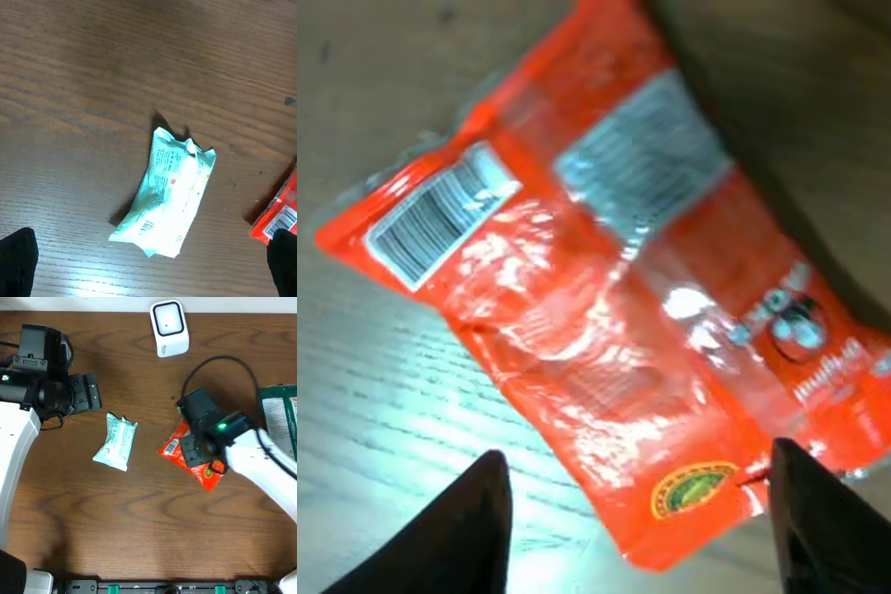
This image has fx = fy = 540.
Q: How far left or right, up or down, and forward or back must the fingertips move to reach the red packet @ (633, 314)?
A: right: 0.1 cm, then up: 0.5 cm, then forward: 5.9 cm
